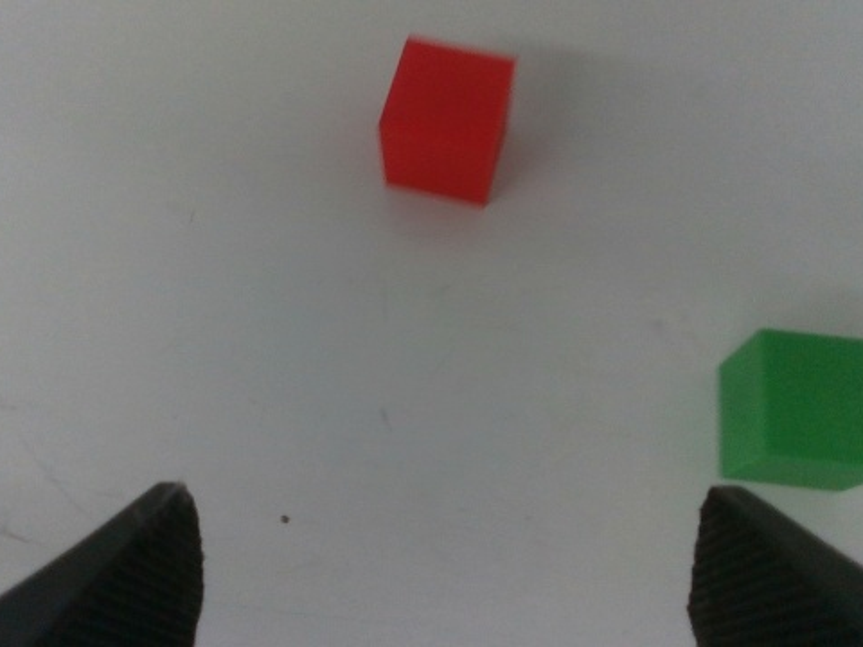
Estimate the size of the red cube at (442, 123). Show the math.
Real size ≈ 6.5 cm
Opposite edges: (427, 191), (460, 47)
Apparent size = √((460 − 427)² + (191 − 47)²) = 148 px
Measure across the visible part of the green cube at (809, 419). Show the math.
Real size ≈ 6.2 cm
Opposite edges: (809, 335), (809, 486)
Apparent size = 486 − 335 = 151 px
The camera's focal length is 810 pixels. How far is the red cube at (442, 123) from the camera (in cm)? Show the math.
Distance = focal length × real size ÷ apparent size = 810 × 6.5 ÷ 148 = 35.6 cm
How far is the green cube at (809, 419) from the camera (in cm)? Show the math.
Distance = focal length × real size ÷ apparent size = 810 × 6.2 ÷ 151 = 33.3 cm
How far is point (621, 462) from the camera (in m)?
0.35
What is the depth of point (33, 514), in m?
0.35
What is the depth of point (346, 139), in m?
0.41
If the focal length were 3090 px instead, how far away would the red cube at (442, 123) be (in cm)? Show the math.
Distance = focal length × real size ÷ apparent size = 3090 × 6.5 ÷ 148 = 135.7 cm
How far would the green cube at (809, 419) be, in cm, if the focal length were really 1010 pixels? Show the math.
Distance = focal length × real size ÷ apparent size = 1010 × 6.2 ÷ 151 = 41.5 cm
